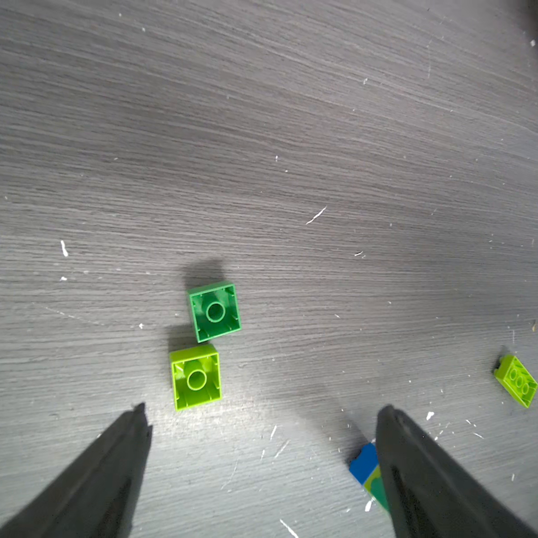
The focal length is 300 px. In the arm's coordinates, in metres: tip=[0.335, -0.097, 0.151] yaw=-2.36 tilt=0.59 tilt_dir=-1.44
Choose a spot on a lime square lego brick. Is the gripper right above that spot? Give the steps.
Lime square lego brick: at (196, 379)
Where the gripper would land: (186, 331)
Error right in the picture ≈ 0.005 m
Error up in the picture ≈ -0.029 m
Picture right, in the arm's axes = (cos(yaw), sin(yaw)) = (cos(-2.36), sin(-2.36)) = (-0.710, -0.704)
Picture up, in the arm's axes = (-sin(yaw), cos(yaw)) = (0.704, -0.710)
Move = error right × picture right + error up × picture up = 0.005 × (-0.710, -0.704) + (-0.029) × (0.704, -0.710) = (-0.024, 0.017) m
Target = tip + move = (0.335, -0.097) + (-0.024, 0.017) = (0.311, -0.080) m
Distance to move = √((-0.024)² + 0.017²) = 0.029 m
Lined up (within 0.02 m)? 0.029 ≥ 0.02, so no
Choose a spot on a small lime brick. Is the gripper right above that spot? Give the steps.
Small lime brick: at (513, 376)
Where the gripper would land: (186, 331)
Error right in the picture ≈ 0.375 m
Error up in the picture ≈ -0.081 m
Picture right, in the arm's axes = (cos(yaw), sin(yaw)) = (cos(-2.36), sin(-2.36)) = (-0.710, -0.704)
Picture up, in the arm's axes = (-sin(yaw), cos(yaw)) = (0.704, -0.710)
Move = error right × picture right + error up × picture up = 0.375 × (-0.710, -0.704) + (-0.081) × (0.704, -0.710) = (-0.323, -0.206) m
Target = tip + move = (0.335, -0.097) + (-0.323, -0.206) = (0.012, -0.303) m
Distance to move = √((-0.323)² + (-0.206)²) = 0.383 m
Lined up (within 0.02 m)? 0.383 ≥ 0.02, so no
